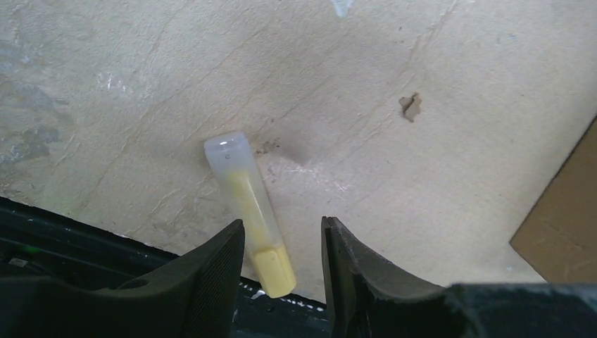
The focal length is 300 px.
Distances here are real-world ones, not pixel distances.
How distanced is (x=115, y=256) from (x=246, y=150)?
4.34 inches

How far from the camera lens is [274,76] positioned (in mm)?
154

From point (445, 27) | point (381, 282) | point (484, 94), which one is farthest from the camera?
point (484, 94)

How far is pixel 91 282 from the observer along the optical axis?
183 millimetres

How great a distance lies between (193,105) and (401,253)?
0.17 m

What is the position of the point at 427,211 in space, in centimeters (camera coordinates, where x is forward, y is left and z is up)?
(21.0, -8.7, -2.8)

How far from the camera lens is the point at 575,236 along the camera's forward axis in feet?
0.64

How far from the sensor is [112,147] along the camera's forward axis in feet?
0.52

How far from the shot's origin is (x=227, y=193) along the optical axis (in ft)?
0.55

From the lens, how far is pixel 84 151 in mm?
156

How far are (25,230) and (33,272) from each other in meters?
0.03

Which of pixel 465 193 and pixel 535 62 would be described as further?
pixel 465 193

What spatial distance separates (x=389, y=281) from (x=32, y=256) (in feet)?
0.64

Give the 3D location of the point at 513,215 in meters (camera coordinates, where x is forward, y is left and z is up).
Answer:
(0.225, -0.158, -0.033)

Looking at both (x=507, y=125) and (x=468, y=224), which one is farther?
(x=468, y=224)

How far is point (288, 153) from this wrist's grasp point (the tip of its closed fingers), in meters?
0.04

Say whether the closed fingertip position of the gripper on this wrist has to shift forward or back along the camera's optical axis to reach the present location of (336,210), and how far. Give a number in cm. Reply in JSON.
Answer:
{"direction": "forward", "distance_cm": 5.0}

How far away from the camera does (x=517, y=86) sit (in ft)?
0.58

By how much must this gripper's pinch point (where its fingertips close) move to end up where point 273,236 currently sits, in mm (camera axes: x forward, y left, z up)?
(34, 10, -15)

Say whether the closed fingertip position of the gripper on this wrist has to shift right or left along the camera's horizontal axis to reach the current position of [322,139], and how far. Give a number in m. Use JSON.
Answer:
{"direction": "right", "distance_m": 0.019}

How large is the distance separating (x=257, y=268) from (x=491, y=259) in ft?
0.62

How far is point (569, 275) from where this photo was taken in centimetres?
19.4

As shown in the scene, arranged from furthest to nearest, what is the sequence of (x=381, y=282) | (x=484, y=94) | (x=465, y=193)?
(x=465, y=193) > (x=484, y=94) > (x=381, y=282)

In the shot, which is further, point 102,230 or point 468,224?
point 468,224

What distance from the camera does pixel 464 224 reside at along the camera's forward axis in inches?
8.71

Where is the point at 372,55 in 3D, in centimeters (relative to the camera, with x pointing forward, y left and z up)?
(15.7, -3.6, 6.1)

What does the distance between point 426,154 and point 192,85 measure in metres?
0.14
